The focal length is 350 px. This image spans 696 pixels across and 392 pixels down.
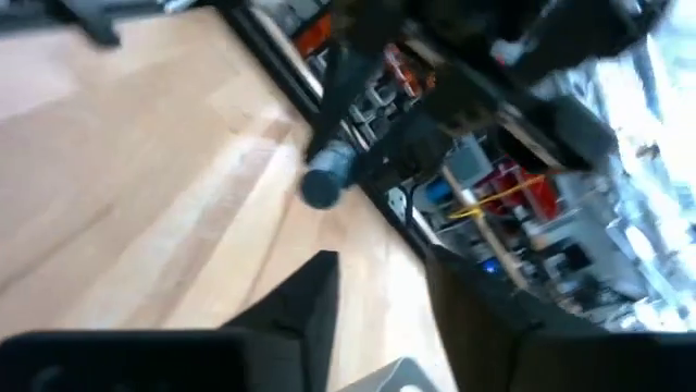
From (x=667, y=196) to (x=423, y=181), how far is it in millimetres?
4611

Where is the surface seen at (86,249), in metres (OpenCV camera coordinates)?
(-0.147, 0.029, 0.195)

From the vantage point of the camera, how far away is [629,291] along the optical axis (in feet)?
12.59

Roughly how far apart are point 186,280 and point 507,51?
23.3cm

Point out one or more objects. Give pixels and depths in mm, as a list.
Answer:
- bottle (324, 179): 144 mm

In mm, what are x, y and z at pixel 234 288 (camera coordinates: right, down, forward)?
(-88, 69, 269)

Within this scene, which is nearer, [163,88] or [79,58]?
[79,58]

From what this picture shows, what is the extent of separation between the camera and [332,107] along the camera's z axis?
0.503 ft

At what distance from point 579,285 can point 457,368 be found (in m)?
4.70

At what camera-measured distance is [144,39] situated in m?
0.32

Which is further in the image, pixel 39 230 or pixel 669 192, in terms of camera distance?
pixel 669 192

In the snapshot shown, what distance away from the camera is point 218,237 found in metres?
0.28

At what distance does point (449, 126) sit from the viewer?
0.550ft

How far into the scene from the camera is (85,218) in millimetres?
203

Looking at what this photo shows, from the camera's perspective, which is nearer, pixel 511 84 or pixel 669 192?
pixel 511 84

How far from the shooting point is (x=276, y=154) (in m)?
0.42

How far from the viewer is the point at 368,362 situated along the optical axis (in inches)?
14.39

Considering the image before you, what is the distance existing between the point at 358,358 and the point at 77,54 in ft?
1.15
